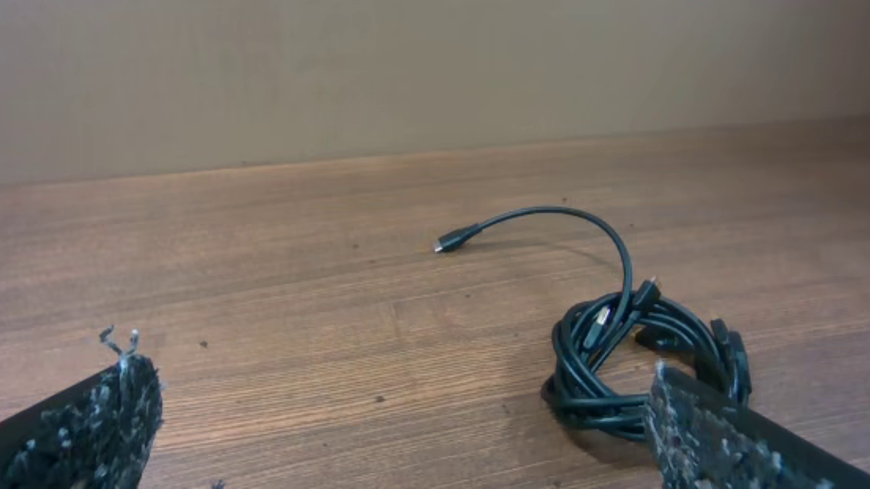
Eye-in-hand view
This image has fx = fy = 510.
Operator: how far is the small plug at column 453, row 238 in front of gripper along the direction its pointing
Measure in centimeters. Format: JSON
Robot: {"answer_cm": 32.4}
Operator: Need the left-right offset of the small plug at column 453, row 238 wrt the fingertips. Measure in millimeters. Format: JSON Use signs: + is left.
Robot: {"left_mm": -37}
